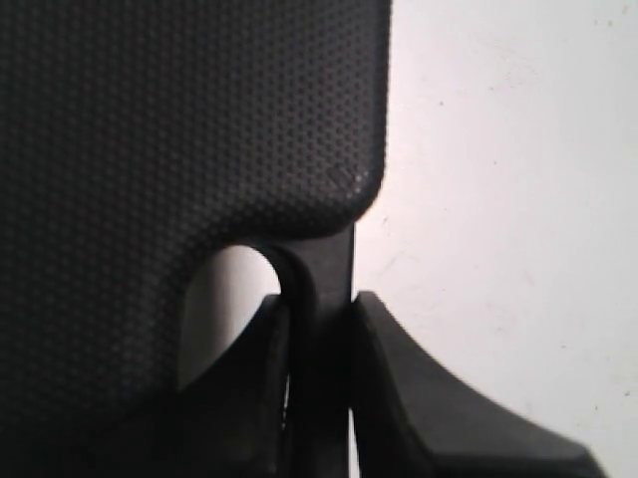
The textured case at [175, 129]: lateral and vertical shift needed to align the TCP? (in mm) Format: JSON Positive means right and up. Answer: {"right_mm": -24, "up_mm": 57}
